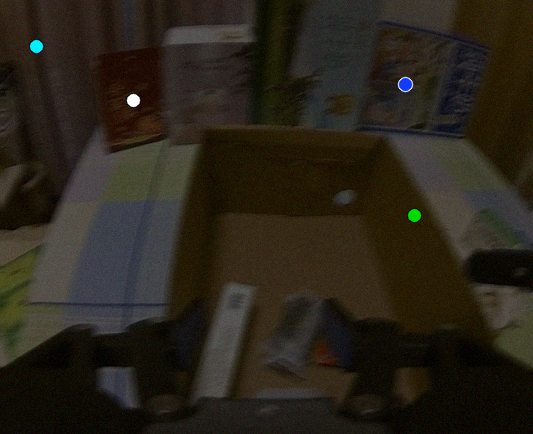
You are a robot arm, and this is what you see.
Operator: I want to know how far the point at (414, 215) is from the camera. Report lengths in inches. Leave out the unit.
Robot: 12.3
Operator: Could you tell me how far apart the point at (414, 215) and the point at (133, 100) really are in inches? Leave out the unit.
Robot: 17.5
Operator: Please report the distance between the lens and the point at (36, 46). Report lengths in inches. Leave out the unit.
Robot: 42.5
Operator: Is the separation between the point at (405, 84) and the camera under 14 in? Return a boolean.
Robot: False
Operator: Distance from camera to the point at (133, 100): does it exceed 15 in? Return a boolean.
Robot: True
